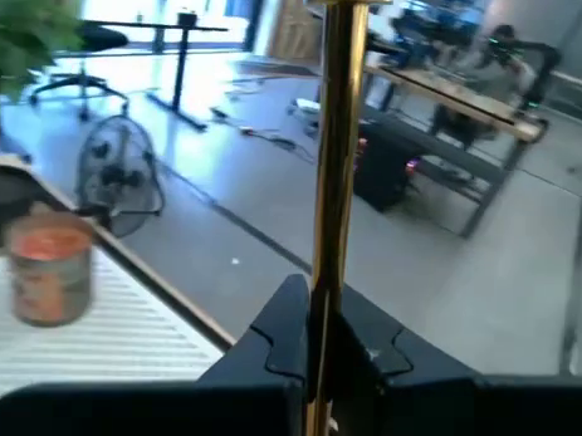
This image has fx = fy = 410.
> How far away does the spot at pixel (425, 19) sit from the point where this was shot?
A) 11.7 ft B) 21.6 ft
A
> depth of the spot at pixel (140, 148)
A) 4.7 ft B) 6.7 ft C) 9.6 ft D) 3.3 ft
B
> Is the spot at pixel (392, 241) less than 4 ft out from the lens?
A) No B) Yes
A
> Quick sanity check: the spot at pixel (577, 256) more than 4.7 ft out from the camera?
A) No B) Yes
B
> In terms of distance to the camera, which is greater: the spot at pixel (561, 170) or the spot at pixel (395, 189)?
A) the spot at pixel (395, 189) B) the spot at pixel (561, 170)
B
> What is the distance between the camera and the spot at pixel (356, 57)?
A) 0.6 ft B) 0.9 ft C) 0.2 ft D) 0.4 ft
C
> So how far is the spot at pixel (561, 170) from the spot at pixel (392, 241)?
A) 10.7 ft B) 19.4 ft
A
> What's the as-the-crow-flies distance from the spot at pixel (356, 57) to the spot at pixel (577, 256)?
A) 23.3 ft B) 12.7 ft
B
